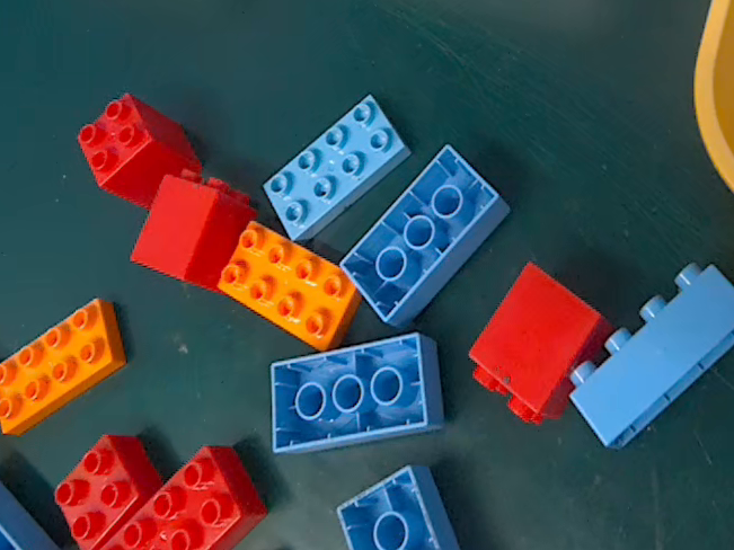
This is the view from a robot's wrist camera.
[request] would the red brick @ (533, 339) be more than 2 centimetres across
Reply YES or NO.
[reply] YES
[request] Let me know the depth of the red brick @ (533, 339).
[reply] 27.0 centimetres
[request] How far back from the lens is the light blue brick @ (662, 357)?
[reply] 25.3 centimetres
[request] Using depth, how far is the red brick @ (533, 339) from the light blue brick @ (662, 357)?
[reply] 4.4 centimetres
